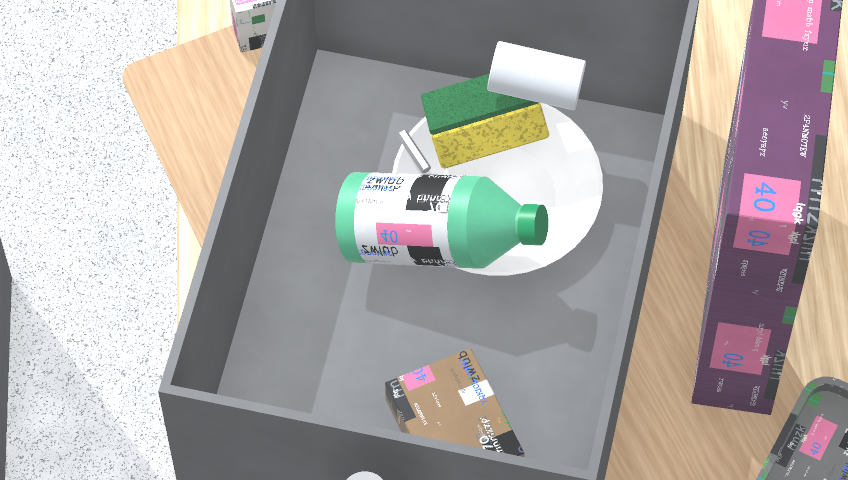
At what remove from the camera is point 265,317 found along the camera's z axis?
80.76 inches

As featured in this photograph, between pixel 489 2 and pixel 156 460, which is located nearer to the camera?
pixel 489 2

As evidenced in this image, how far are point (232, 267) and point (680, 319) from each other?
0.342 m

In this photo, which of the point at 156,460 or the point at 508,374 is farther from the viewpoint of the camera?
the point at 156,460

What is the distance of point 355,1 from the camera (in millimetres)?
2095

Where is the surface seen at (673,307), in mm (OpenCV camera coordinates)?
(188, 51, 2057)

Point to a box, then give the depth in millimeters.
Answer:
[767,202], 1773 millimeters

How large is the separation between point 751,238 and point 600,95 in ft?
1.206

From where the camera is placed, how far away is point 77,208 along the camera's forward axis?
3.080 meters

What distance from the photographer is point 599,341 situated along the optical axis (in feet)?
6.694

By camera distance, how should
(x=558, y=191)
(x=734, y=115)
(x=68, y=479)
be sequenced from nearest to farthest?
(x=734, y=115)
(x=558, y=191)
(x=68, y=479)

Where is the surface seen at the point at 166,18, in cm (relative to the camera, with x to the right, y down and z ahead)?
(-30.2, -26.0, 320.4)

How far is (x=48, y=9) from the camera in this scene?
3.211 meters

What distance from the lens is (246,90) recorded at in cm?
215.3

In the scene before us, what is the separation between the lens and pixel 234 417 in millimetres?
1845

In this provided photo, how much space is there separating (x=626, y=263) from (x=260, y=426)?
14.30 inches

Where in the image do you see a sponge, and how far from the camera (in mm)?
(479,121), 2046 mm

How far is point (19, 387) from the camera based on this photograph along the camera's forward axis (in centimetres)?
297.2

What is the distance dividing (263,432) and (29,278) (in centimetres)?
122.9
